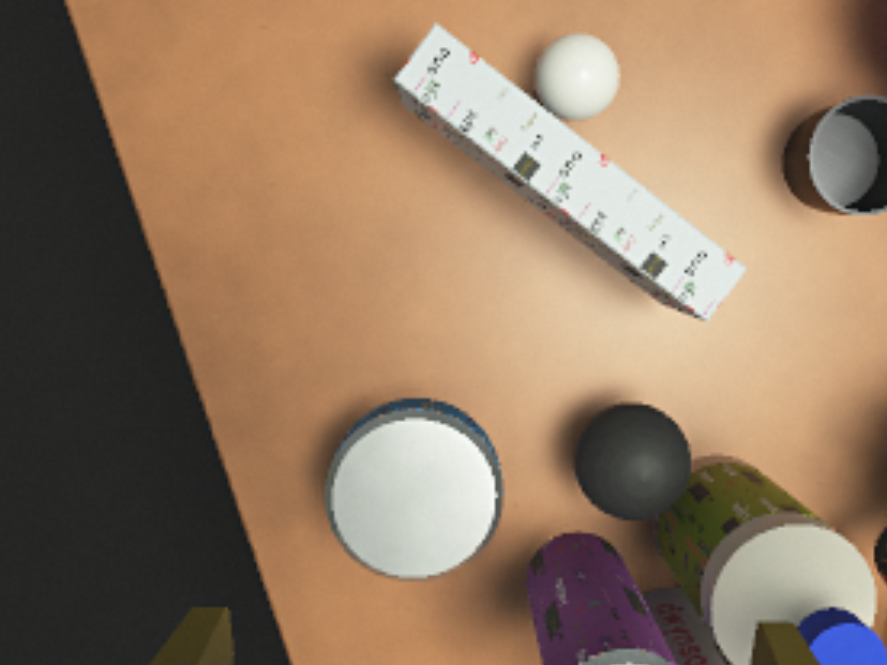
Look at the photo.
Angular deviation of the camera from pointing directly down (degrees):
7
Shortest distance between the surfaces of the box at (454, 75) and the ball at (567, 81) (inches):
0.4
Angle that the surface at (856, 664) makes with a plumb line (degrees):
90
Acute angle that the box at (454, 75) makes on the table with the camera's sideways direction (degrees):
37
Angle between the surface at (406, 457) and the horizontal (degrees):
0
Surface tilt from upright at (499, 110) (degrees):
90
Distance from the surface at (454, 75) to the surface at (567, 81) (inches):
2.6
